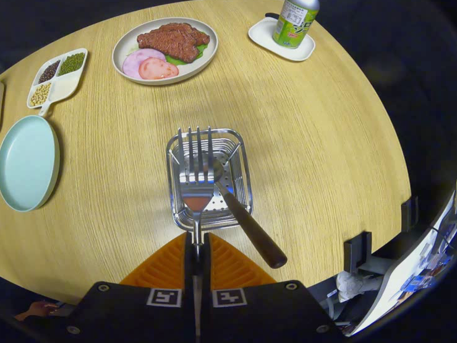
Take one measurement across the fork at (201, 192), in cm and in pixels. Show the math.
True span ≈ 2.3 cm
Edge pixels: (181, 194), (213, 192)
Apparent span = sqrt((213 - 181)^2 + (194 - 192)^2) = 32 px
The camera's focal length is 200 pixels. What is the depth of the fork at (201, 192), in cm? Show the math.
Depth = focal length * true span / apparent span = 200 * 2.3 / 32 = 14.4 cm
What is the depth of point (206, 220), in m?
0.261
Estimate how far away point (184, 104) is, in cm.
32.2
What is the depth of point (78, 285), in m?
0.250
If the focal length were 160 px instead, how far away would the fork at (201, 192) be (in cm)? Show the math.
Depth = focal length * true span / apparent span = 160 * 2.3 / 32 = 11.5 cm
